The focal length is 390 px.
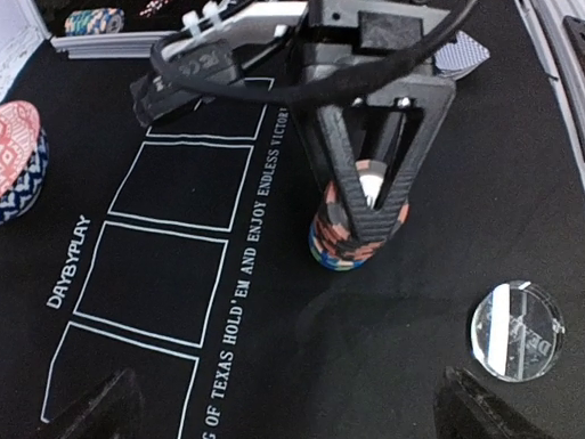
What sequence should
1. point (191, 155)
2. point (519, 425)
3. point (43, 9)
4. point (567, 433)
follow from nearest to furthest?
point (519, 425)
point (567, 433)
point (191, 155)
point (43, 9)

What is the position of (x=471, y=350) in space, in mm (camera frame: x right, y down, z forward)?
(102, 76, 199)

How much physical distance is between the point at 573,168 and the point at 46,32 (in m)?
0.54

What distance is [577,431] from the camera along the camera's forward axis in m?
0.16

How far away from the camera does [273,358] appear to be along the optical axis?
0.21 metres

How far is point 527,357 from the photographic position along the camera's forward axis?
188 mm

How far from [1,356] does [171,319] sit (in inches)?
5.52

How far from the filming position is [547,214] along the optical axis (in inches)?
9.15

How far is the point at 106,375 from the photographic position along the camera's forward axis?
207mm

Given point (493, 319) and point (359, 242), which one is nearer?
point (359, 242)

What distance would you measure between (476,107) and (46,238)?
35.7 cm

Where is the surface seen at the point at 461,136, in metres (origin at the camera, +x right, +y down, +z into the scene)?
(0.128, -0.062, 0.271)

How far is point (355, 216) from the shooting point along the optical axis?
0.543ft

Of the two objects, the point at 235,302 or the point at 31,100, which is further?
the point at 31,100

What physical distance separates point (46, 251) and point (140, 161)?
10.3 cm

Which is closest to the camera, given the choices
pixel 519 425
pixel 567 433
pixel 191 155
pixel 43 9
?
pixel 519 425

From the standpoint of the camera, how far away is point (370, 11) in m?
0.14

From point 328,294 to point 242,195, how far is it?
0.09m

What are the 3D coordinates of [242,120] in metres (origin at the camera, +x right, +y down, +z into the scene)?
(-0.039, -0.078, 0.297)

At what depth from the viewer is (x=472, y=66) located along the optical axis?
0.28 meters

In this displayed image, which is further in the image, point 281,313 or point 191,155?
point 191,155

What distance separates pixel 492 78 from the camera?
0.985 feet

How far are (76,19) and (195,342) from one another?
0.37 metres
